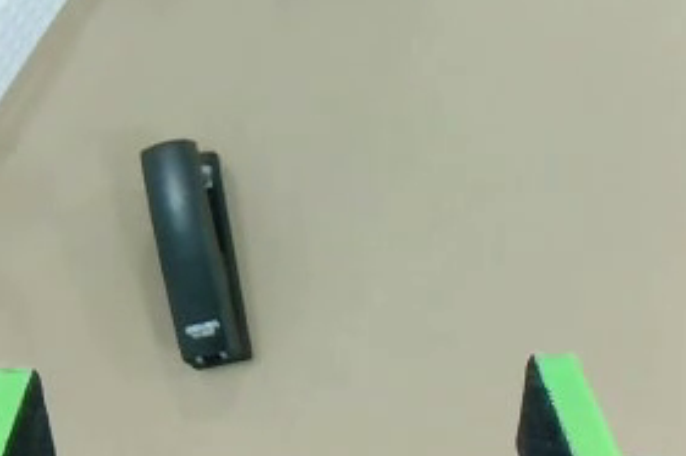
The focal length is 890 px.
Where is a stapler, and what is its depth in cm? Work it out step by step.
Pixel: (191, 254)
Endpoints: (176, 139), (215, 367)
Size in pixels = sqrt((215 - 176)^2 + (367 - 139)^2) = 231 px
Physical size: about 11.8 cm
Depth = focal length * physical size / size in pixels = 890 * 11.8 / 231 = 45.5 cm
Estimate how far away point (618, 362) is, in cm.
41.6
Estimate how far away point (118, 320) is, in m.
0.481
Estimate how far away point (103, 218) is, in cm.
50.4
